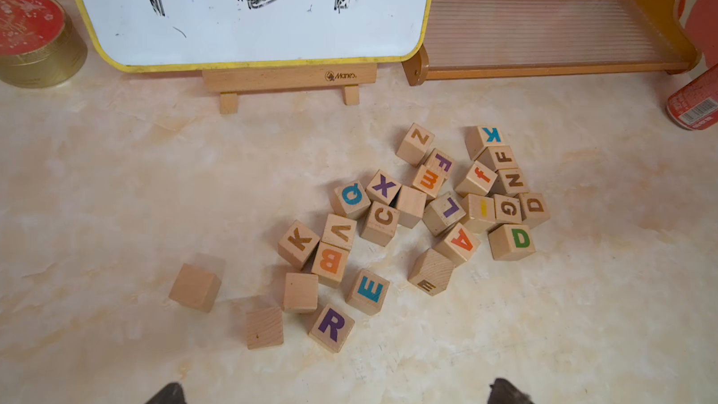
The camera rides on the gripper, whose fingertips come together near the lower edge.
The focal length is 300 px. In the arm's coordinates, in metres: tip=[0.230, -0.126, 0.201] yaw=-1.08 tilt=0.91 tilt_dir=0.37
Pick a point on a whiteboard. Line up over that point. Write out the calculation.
Whiteboard: pixel (256, 23)
Going straight down, the gripper lands at: (302, 381)
Offset right in the image ≈ -0.062 m
Offset up in the image ≈ 0.310 m
Image right, in the arm's axes = (cos(yaw), sin(yaw)) = (cos(-1.08), sin(-1.08)) = (0.471, -0.882)
Image up, in the arm's axes = (-sin(yaw), cos(yaw)) = (0.882, 0.471)
Move = offset right * image right + offset up * image up = -0.062 * (0.471, -0.882) + 0.310 * (0.882, 0.471) = (0.244, 0.201) m
New position = tip + move = (0.230, -0.126) + (0.244, 0.201) = (0.474, 0.075) m
Distance to move = sqrt(0.244^2 + 0.201^2) = 0.316 m
Lined up already (within 0.02 m)? 0.316 >= 0.02, so no
